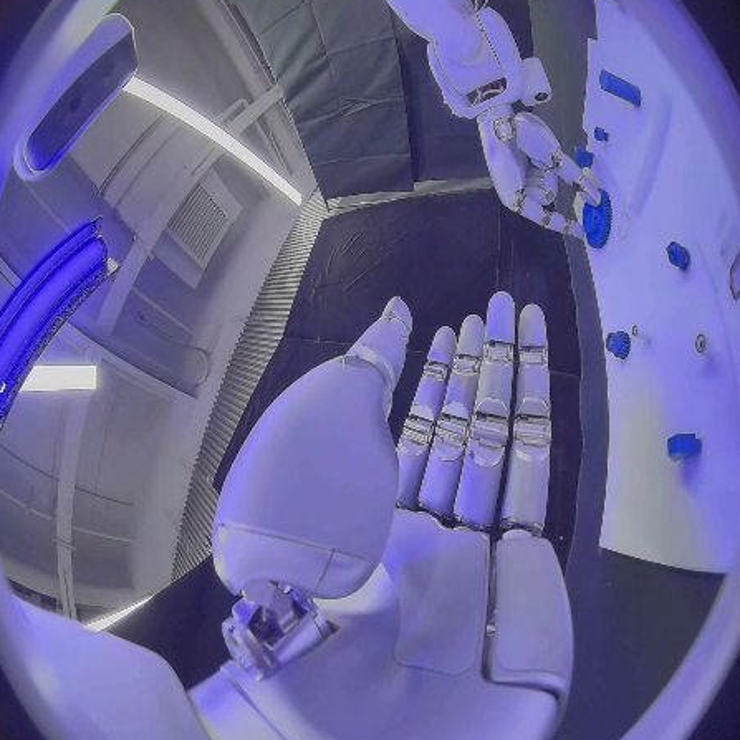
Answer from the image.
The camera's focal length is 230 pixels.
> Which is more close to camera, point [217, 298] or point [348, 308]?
Point [348, 308]
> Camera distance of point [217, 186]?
About 1.65 m
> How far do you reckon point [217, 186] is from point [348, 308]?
About 1.97 m
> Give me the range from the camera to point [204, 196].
About 1.55 m
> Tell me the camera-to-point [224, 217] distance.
About 1.79 m
